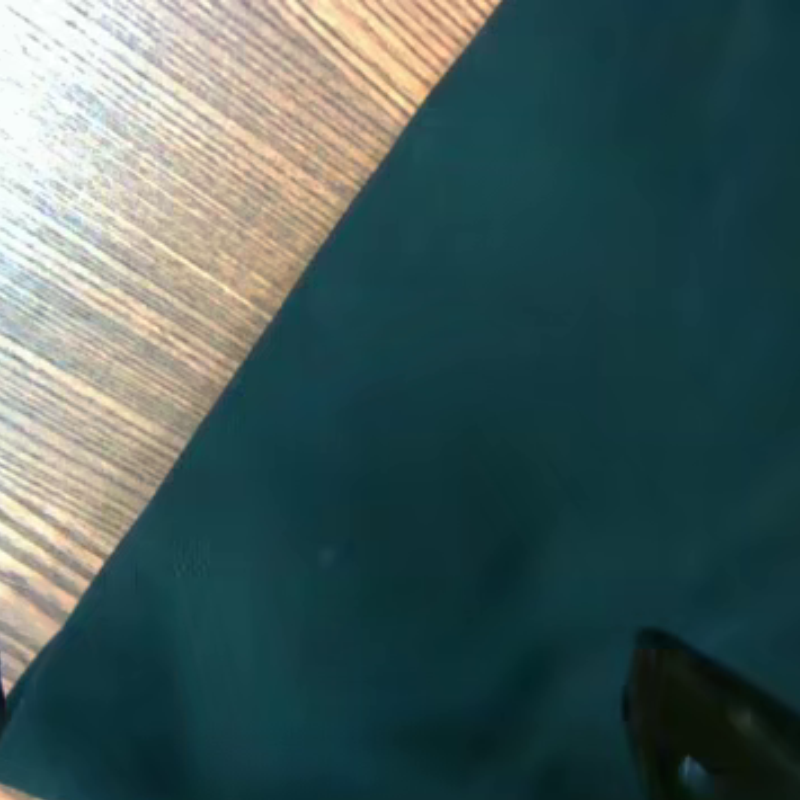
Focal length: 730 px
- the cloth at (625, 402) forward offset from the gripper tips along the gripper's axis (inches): 3.6
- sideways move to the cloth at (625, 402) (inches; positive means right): +3.0
